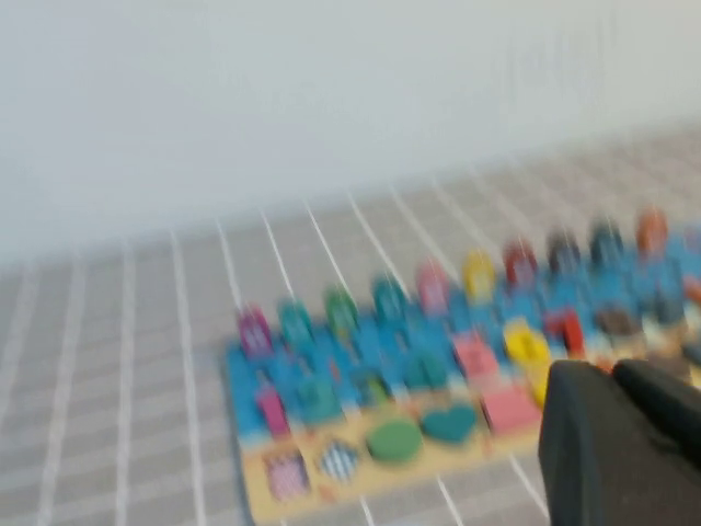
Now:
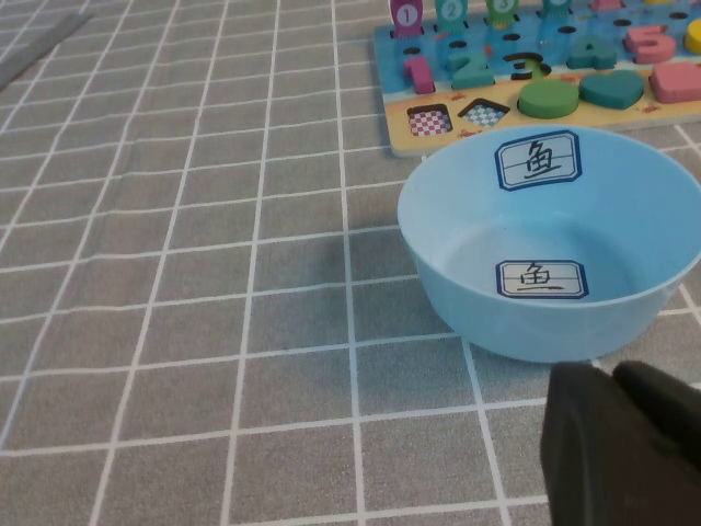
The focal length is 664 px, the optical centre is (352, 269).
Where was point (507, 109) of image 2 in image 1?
[359, 451]
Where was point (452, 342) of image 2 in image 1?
out of view
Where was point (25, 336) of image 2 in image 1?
out of view
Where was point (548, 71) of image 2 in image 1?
[388, 392]
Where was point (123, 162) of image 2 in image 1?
out of view
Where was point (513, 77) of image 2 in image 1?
[358, 402]
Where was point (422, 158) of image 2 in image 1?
[284, 523]
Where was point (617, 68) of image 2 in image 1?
[449, 389]
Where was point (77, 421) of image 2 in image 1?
out of view
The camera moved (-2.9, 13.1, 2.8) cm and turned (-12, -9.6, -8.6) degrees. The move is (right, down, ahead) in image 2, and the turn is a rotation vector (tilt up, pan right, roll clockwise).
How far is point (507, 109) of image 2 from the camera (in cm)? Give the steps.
Match in image 1: (359, 451)
Lens distortion: small
With the camera's turn undone = (359, 451) rotated by (12, 9.6, 8.6) degrees = (453, 316)
Parallax in y = 316 − 109 = 207 px
Pixels from centre = 316 − 269 = 47 px
Depth = (focal length × move down − pixels from centre × move ahead) / parallax = (664 × 13.1 − 47 × 2.8) / 207 = (8698.4 − 131.6) / 207 = 8566.8 / 207 = 41.4 cm
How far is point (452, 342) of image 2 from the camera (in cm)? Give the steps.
Match in image 1: out of view, so can't triangulate
Depth by eye ≈ 29.4 cm
